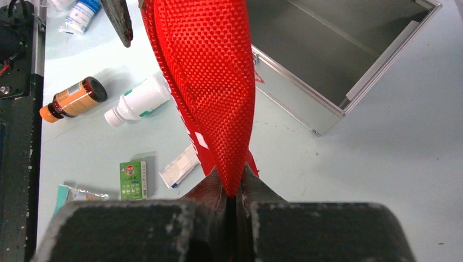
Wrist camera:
Operator: Which one is less far from the gripper tips: the orange bottle at 81,97 or the white bottle at 140,100? Answer in a sentence.
Robot: The jaws are nearer to one of the orange bottle at 81,97 and the white bottle at 140,100, namely the white bottle.
